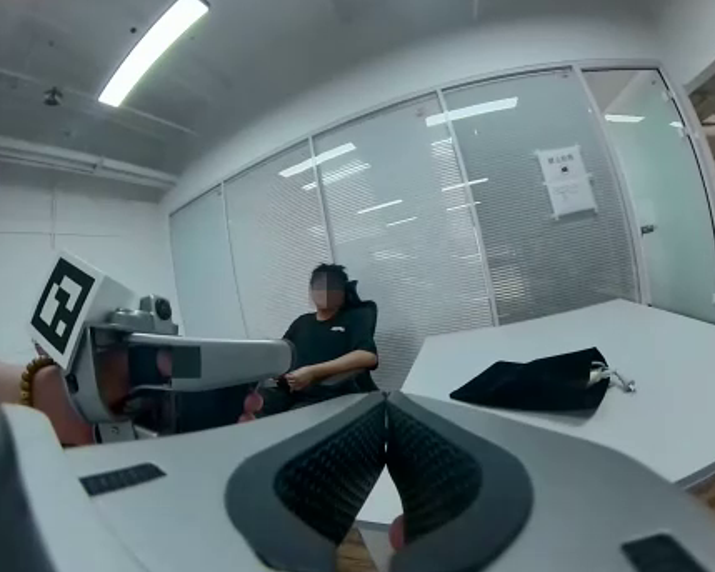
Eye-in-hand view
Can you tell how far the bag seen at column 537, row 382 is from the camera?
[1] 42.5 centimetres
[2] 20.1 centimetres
1
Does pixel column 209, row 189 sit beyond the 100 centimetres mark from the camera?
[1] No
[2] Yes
2
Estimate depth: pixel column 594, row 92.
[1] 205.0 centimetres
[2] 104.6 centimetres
2
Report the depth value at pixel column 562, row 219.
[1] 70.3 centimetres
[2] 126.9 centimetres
2
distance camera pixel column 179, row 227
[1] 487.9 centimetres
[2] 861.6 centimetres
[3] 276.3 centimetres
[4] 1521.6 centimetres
3
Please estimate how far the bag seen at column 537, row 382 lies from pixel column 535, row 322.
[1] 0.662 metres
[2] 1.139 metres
1
